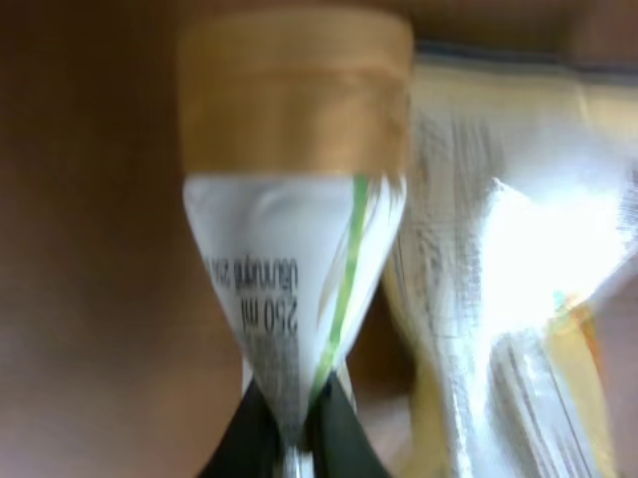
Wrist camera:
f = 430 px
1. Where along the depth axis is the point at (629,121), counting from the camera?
14.8 cm
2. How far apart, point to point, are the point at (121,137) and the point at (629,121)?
17.3 cm
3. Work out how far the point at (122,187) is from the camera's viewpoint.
15.4 cm
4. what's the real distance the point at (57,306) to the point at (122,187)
5.4 cm
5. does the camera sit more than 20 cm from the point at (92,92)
No
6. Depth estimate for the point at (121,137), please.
14.9 cm
